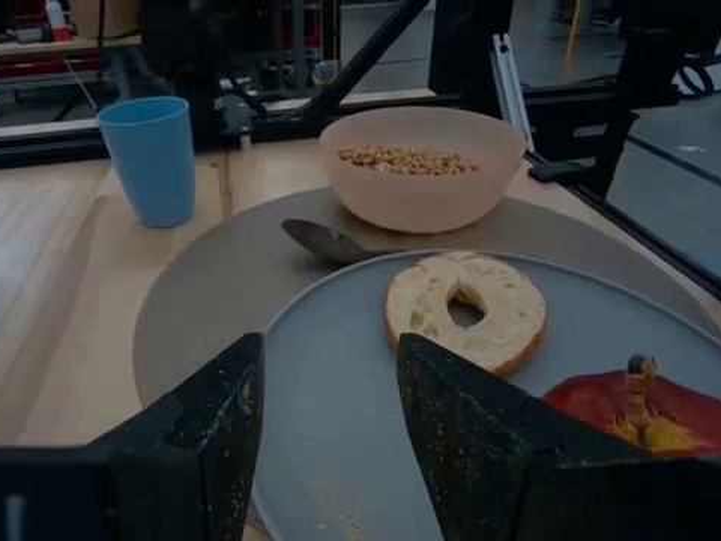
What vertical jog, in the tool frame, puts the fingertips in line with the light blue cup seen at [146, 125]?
up by 3.5cm
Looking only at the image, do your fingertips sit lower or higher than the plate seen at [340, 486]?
higher
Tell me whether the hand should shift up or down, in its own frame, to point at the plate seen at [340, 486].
down
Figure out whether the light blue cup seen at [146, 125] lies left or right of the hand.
left
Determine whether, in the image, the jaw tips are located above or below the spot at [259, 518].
above
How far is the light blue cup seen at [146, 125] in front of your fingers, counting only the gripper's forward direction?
30.9cm
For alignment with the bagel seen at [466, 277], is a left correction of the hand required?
no
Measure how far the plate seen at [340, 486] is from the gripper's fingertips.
13.9cm
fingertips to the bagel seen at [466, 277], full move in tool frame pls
right by 10.3cm; down by 5.6cm; forward by 20.6cm
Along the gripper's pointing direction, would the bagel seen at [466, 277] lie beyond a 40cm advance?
no
